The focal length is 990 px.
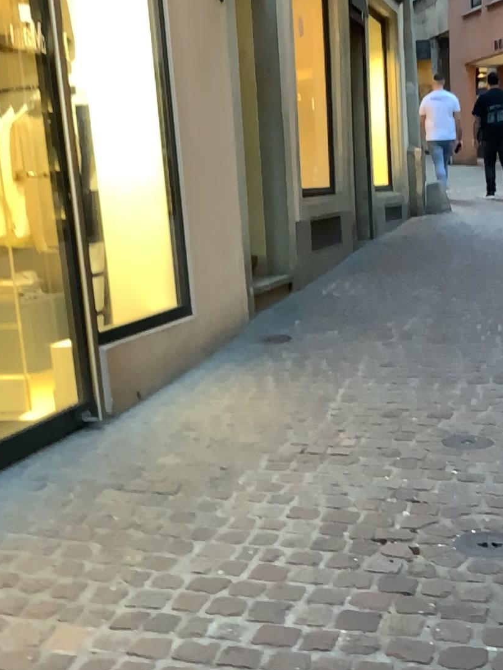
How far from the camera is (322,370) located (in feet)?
15.7

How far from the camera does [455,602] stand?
239cm

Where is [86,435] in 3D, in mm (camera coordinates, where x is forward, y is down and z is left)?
(3895, 397, 648)

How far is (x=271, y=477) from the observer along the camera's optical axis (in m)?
3.33

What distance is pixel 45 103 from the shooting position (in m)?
4.09

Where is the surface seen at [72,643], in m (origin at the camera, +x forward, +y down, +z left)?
(2.30, 0.73, 0.42)

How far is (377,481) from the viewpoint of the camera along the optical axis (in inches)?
128

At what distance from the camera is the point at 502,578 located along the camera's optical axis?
2501mm

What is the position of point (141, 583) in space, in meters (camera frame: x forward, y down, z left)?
(2.59, 0.66, 0.29)

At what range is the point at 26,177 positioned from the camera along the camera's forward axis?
160 inches

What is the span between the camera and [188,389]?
4571 millimetres

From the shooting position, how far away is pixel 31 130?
4.04 meters
